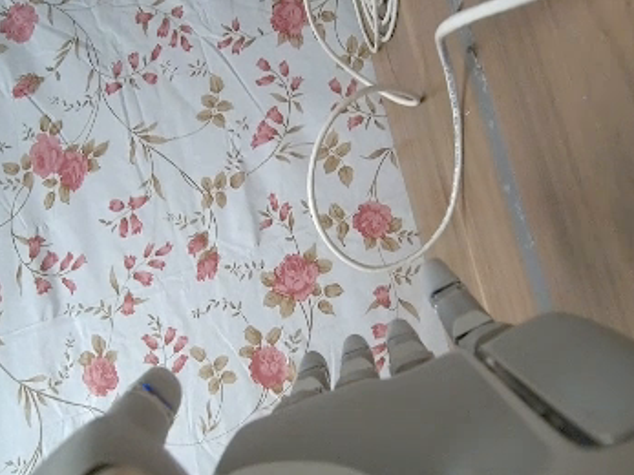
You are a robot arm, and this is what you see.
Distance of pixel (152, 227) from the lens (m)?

~0.540 meters

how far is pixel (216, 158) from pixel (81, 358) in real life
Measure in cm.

~30.4 centimeters

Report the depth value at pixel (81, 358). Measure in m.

~0.507 meters

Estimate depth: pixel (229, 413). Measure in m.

~0.485 meters

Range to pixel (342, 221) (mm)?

~527 millimeters

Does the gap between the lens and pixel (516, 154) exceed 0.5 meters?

nope

